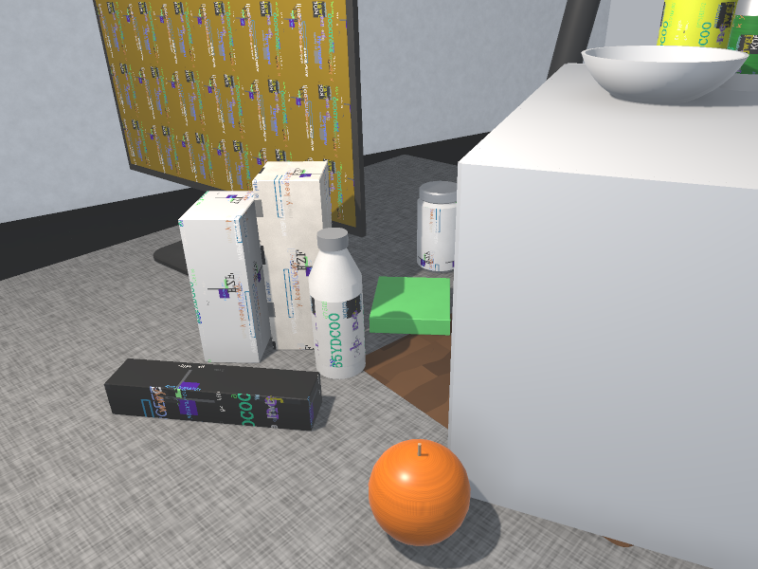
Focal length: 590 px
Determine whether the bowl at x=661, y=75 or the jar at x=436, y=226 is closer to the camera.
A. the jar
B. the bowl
B
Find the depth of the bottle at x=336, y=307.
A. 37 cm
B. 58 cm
B
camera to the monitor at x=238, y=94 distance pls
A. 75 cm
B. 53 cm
A
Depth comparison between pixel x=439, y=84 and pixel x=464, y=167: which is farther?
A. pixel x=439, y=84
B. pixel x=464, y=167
A
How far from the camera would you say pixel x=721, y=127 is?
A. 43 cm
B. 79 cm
A
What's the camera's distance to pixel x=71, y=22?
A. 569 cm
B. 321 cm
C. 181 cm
B
